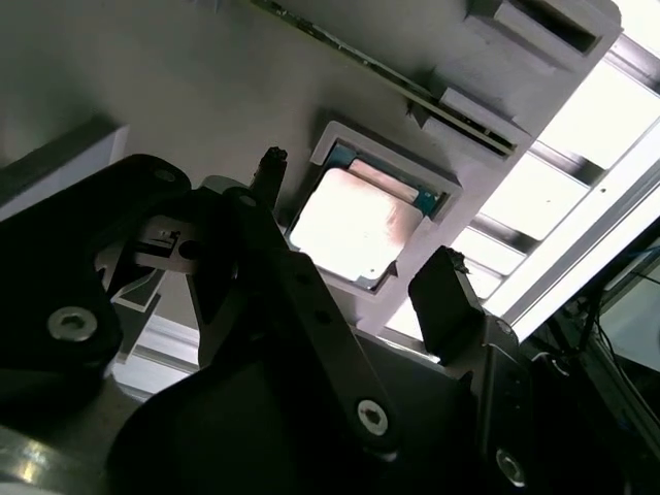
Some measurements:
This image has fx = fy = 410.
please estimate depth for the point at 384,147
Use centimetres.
Looks like 14.8 centimetres.
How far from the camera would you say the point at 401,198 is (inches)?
Estimated at 6.2 inches.
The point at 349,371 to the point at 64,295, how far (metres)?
I get 0.047 metres.
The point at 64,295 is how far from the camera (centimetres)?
About 6.3 centimetres.
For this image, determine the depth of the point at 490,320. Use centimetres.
Roughly 11.8 centimetres.
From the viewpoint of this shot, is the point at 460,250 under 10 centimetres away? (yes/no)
No
